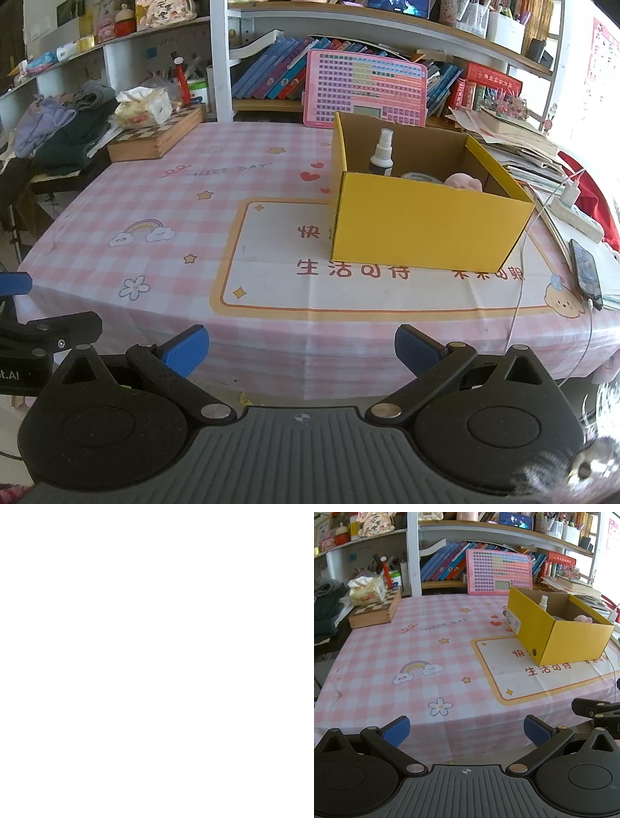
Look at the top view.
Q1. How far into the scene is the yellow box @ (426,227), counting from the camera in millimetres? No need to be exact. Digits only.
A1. 292

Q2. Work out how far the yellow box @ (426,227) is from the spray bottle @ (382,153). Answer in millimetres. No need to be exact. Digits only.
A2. 135

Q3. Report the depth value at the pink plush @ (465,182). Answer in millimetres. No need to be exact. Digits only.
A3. 298

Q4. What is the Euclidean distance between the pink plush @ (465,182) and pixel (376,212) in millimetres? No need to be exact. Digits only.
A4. 129

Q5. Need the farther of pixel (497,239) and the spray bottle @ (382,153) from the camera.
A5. spray bottle @ (382,153)

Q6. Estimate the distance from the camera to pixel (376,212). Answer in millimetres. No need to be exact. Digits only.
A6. 285

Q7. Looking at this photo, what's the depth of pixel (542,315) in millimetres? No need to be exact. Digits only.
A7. 281

